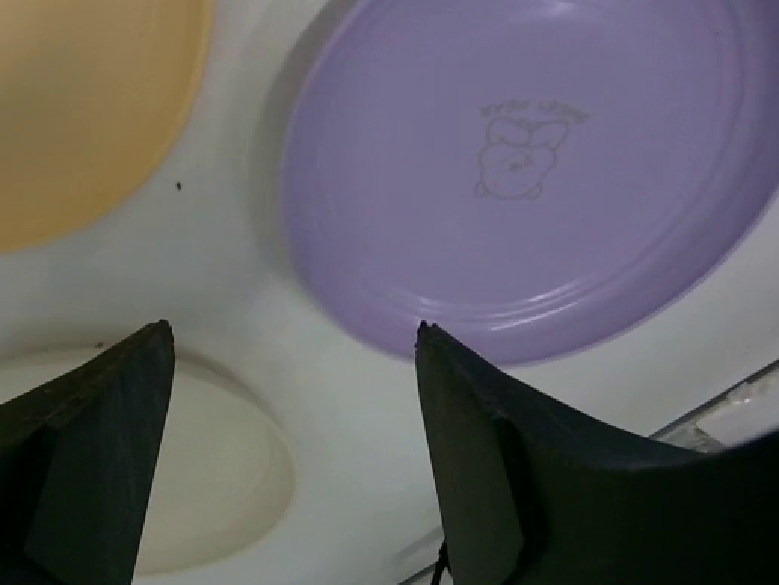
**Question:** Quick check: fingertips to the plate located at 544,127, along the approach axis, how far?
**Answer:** 109 mm.

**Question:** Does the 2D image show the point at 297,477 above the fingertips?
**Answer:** No.

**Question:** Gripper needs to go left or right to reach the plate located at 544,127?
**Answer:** Right.

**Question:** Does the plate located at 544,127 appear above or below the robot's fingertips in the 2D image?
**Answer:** Above.

